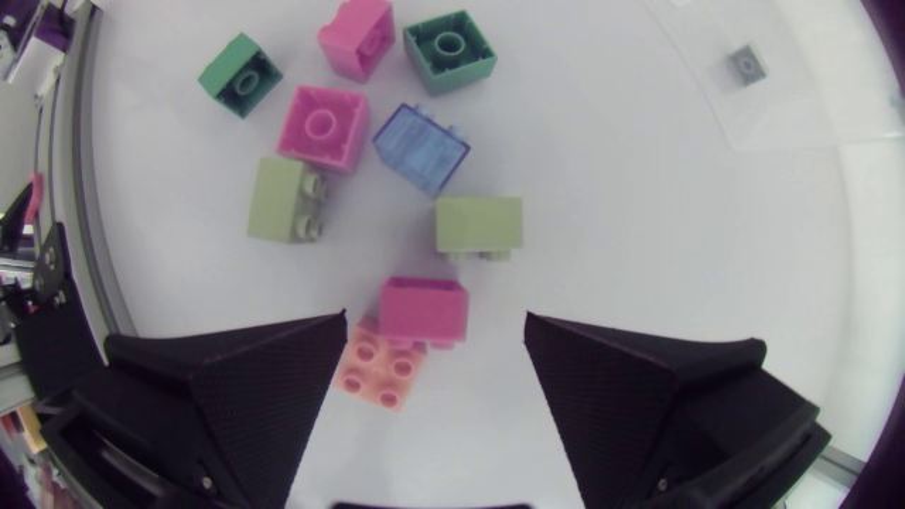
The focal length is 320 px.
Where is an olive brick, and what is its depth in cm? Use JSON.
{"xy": [478, 225], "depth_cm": 11.3}
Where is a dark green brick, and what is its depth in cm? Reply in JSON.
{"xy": [239, 74], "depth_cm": 11.5}
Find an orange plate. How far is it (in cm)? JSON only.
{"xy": [378, 371], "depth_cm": 12.2}
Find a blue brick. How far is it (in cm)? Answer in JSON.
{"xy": [422, 149], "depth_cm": 11.4}
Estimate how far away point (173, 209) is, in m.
0.134
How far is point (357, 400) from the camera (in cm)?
14.1
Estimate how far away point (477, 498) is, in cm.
14.4
